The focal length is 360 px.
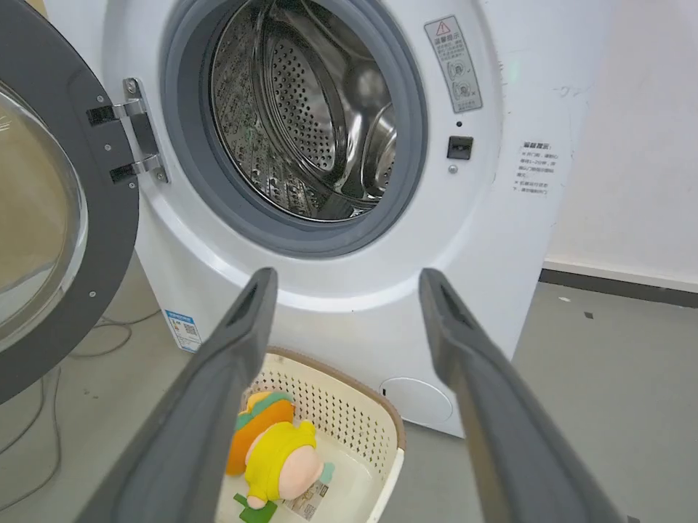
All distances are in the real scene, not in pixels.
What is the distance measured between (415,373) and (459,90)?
374 millimetres

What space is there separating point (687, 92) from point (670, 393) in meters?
0.551

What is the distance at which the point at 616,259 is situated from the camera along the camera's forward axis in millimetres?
818

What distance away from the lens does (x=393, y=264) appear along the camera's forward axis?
449 mm

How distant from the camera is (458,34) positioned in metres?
0.297

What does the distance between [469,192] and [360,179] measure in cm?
47.7

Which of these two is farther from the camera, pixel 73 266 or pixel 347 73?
pixel 347 73

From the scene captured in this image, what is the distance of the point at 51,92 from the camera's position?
1.170ft

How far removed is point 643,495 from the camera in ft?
1.675

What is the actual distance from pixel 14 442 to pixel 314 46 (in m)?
0.936

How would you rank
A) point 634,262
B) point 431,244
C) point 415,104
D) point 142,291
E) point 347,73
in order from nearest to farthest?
point 415,104
point 431,244
point 347,73
point 634,262
point 142,291

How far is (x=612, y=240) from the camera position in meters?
0.798

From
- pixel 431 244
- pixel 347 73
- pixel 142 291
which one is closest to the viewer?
pixel 431 244

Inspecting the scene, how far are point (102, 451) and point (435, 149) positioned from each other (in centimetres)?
72.3

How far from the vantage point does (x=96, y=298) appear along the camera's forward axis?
0.467m

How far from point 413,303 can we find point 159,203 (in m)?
0.406

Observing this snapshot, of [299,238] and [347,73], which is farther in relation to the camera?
[347,73]

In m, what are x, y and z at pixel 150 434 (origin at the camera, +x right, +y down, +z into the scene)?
(-0.034, 0.030, 0.060)

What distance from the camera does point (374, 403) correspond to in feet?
1.638

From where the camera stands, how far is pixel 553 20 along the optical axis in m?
0.258

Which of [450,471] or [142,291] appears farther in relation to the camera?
[142,291]

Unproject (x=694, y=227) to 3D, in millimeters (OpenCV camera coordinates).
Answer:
(724, -71, 727)

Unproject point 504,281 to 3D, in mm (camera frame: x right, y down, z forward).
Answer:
(169, 22, 388)
